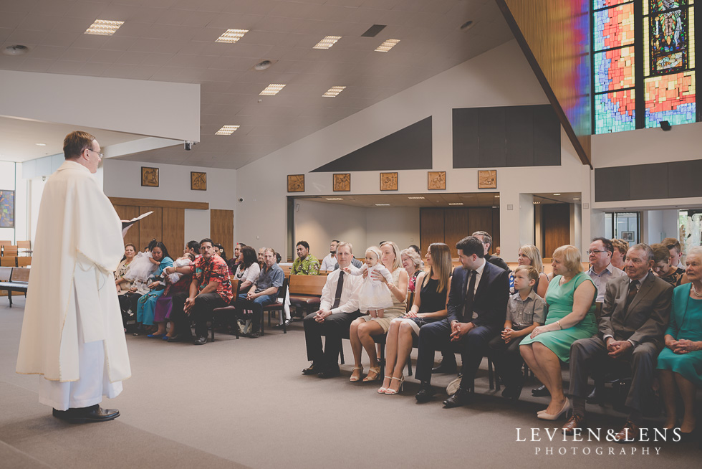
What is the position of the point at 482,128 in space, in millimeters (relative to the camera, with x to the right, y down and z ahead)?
(3269, -2646, 14359)

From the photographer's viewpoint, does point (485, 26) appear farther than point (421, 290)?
Yes

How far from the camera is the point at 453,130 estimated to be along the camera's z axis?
1457 centimetres

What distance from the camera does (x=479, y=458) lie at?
124 inches

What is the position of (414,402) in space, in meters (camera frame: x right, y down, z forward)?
(0.47, 1.25, 4.31)

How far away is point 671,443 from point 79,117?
9.89m

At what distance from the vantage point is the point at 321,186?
1563 centimetres

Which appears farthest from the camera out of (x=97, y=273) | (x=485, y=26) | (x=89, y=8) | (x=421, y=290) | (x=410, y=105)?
(x=410, y=105)

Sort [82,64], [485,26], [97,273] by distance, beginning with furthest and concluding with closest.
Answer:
[485,26] > [82,64] > [97,273]

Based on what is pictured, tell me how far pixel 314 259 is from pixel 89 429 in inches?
237

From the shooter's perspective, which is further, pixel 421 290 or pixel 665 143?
pixel 665 143

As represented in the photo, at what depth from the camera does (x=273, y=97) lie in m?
12.9

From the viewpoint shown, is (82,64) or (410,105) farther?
(410,105)

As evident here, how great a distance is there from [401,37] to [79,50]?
6.03m

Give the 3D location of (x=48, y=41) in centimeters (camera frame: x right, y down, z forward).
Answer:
(-454, -289, 866)

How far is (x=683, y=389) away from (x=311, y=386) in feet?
8.92

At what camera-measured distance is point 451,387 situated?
435 centimetres

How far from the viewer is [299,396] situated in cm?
451

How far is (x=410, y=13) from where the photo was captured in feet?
35.5

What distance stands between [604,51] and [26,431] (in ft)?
46.9

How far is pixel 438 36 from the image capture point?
1233 cm

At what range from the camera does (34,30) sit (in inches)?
326

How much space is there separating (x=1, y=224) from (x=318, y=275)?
12310mm
